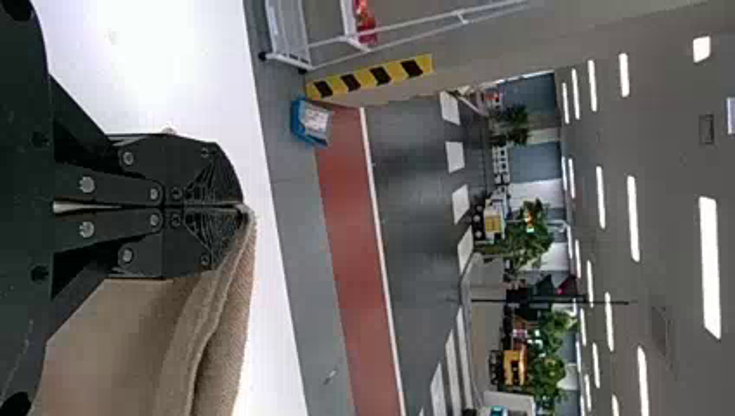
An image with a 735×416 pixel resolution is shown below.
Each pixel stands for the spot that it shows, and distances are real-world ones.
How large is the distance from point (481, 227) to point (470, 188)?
99.0 centimetres

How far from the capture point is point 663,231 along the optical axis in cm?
442.1

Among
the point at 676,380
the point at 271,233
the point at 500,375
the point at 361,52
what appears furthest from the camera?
the point at 500,375

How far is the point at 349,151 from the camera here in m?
2.888

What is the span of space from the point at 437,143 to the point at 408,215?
221.2cm

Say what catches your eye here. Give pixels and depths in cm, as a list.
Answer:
- ceiling (668,156): 408.0 cm

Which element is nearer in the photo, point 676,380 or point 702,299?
point 702,299

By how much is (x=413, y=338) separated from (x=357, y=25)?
10.274ft

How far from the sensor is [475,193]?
391.39 inches

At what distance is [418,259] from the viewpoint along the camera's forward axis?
4.407 meters

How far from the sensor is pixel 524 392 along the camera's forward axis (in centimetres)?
910.2

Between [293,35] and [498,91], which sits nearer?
[293,35]

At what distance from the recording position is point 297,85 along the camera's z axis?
226.4cm

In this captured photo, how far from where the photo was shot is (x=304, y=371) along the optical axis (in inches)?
81.12

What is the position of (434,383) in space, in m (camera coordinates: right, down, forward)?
(0.813, 2.166, 4.562)

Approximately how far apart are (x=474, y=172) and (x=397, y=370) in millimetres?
7484

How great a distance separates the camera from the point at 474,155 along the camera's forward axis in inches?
403.47

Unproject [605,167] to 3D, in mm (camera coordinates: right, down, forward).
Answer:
(4528, -749, 7084)
